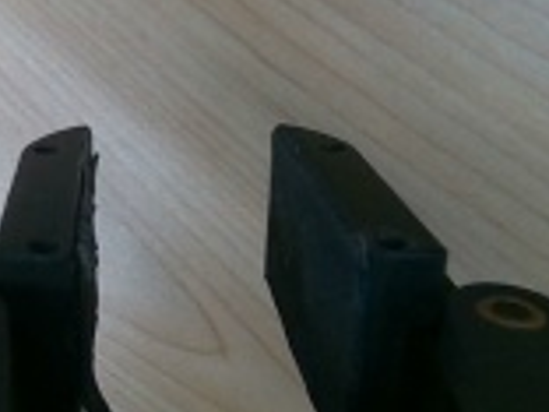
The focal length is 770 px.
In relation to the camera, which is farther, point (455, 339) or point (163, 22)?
point (163, 22)

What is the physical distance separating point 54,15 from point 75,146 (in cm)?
6.6

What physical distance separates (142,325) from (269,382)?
30 millimetres

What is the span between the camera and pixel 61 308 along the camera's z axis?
0.242ft

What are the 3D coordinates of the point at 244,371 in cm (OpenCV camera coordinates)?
(-0.7, 3.6, 17.4)

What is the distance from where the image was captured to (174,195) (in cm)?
16.6

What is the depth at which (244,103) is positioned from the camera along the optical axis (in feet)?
0.536

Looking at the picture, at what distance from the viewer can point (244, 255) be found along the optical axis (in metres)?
0.169

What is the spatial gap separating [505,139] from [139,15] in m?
0.080

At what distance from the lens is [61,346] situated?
0.246 feet

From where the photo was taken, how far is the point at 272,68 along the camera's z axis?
0.163 meters

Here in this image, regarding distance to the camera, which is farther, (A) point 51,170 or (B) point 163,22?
(B) point 163,22

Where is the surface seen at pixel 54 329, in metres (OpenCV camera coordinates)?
(-0.022, 0.012, 0.074)

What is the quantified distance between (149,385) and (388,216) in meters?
0.107

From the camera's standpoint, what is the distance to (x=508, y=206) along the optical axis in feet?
0.561

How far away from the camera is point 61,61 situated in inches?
6.26

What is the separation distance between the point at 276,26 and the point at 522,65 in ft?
0.164

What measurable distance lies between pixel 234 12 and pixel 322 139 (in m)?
0.064

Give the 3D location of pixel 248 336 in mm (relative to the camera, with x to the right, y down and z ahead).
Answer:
(-7, 28, 172)

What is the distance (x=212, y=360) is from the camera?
173 mm

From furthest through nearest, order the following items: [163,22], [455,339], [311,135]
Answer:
[163,22] > [311,135] > [455,339]

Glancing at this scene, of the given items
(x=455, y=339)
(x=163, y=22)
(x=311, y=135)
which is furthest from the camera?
(x=163, y=22)

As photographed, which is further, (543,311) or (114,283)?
(114,283)
